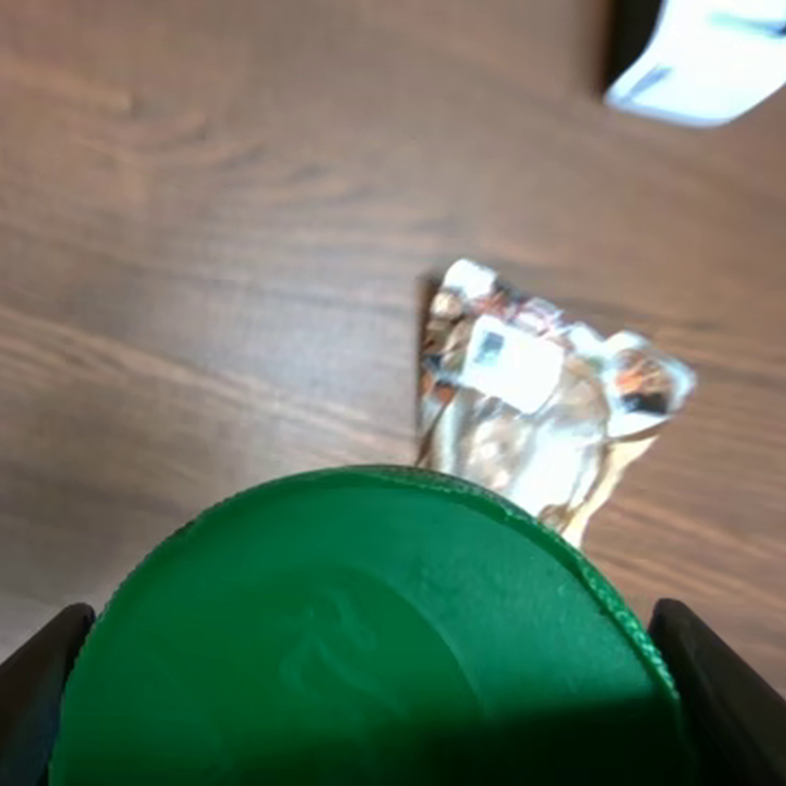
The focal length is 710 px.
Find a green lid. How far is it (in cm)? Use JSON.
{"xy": [361, 634], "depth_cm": 7.3}
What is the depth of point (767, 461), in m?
0.464
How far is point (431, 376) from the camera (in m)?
0.390
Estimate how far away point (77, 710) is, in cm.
7.2
